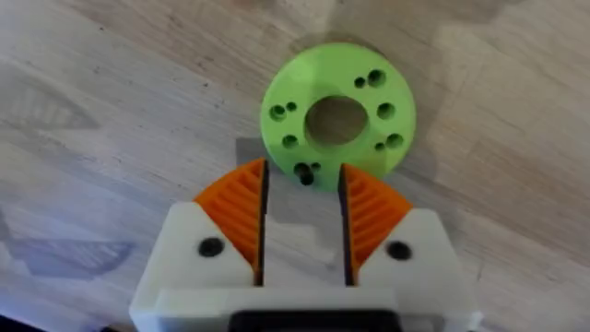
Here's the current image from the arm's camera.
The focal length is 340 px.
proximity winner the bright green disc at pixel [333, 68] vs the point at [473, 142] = the bright green disc at pixel [333, 68]
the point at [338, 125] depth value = 214 millimeters
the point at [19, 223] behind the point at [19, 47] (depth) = 60 millimeters
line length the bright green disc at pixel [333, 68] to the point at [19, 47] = 193 millimeters
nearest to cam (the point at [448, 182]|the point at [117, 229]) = the point at [448, 182]
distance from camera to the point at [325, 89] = 189 millimeters
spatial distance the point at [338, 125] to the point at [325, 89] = 32 millimeters
